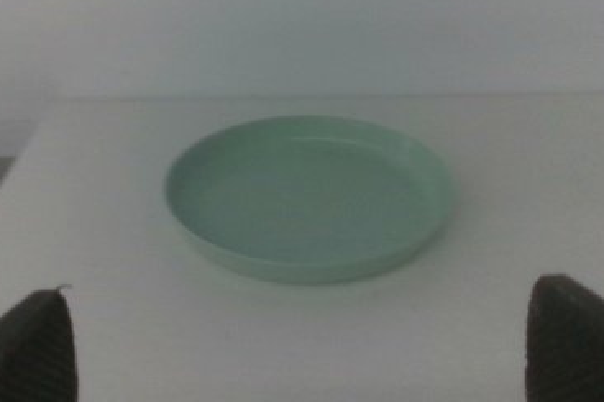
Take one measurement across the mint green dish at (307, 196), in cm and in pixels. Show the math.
Physical size ≈ 17.8 cm
Edge pixels: (166, 200), (450, 200)
Size in pixels = 450 − 166 = 284 px
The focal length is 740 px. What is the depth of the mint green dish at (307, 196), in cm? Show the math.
Depth = focal length × physical size / size in pixels = 740 × 17.8 / 284 = 46.4 cm
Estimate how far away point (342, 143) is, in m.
0.544
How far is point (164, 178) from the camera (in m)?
0.474
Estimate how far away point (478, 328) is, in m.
0.378
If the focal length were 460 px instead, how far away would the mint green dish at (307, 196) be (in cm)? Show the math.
Depth = focal length × physical size / size in pixels = 460 × 17.8 / 284 = 28.8 cm
